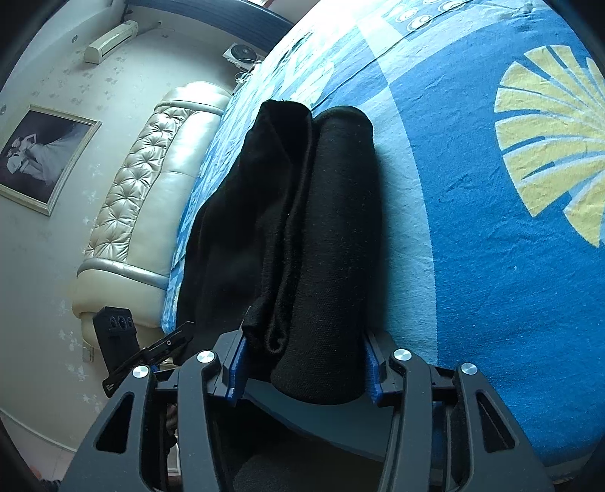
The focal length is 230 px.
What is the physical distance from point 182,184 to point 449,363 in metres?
1.408

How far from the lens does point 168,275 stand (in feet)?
3.333

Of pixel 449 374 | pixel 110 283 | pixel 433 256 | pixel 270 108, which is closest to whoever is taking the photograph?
pixel 449 374

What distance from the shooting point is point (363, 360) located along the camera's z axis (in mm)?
86

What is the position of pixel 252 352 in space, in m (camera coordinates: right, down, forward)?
(-0.024, 0.044, 0.096)

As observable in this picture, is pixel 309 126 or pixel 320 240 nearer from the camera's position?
pixel 320 240

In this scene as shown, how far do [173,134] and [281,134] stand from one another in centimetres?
159.2

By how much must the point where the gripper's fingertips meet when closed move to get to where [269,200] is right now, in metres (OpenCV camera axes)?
(-0.022, -0.067, 0.001)

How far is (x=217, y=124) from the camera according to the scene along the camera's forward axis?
137.7cm

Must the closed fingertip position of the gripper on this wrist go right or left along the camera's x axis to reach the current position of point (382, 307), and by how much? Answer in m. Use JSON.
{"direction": "right", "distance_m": 0.036}

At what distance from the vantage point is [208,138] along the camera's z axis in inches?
51.94

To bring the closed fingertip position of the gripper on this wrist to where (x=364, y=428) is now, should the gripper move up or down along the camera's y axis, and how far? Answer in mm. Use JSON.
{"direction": "down", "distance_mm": 52}

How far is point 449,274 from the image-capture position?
3.26 inches

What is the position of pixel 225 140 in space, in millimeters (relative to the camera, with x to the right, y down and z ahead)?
(-337, -477, 850)

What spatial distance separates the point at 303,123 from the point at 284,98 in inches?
12.23

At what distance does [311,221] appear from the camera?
0.103 m

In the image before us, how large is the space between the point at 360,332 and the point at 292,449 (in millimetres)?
120

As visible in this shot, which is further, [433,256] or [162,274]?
[162,274]

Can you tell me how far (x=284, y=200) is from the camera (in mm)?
117

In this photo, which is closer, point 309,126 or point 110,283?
point 309,126

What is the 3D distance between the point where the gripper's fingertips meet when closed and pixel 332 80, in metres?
0.262

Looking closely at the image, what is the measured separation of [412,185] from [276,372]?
112mm

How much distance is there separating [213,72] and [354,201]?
2763mm

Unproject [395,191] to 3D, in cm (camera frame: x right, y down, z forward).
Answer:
(4.9, -3.4, 11.8)

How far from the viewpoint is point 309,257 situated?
0.098m

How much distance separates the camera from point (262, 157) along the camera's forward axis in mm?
128

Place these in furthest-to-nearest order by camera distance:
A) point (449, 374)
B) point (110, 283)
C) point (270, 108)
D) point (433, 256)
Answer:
point (110, 283) > point (270, 108) > point (433, 256) > point (449, 374)
